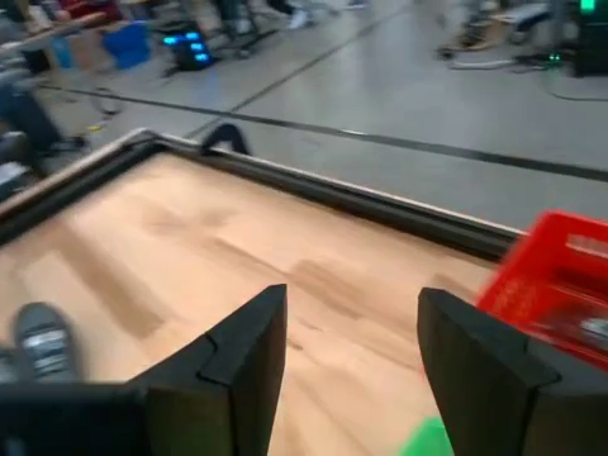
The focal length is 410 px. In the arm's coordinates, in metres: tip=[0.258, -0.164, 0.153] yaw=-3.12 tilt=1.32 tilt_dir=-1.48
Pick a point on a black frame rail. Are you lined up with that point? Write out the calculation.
Black frame rail: at (326, 190)
Where the gripper would land, going straight down: below the picture
Offset right in the picture ~ -0.034 m
Offset up in the picture ~ 0.303 m
Picture right, in the arm's axes = (cos(yaw), sin(yaw)) = (cos(-3.12), sin(-3.12)) = (-1.000, -0.022)
Picture up, in the arm's axes = (-sin(yaw), cos(yaw)) = (0.022, -1.000)
Move = offset right * picture right + offset up * picture up = -0.034 * (-1.000, -0.022) + 0.303 * (0.022, -1.000) = (0.041, -0.302) m
Target = tip + move = (0.258, -0.164) + (0.041, -0.302) = (0.299, -0.466) m
Distance to move = sqrt(0.041**2 + (-0.302)**2) = 0.305 m
Lined up (within 0.02 m)? 0.305 >= 0.02, so no
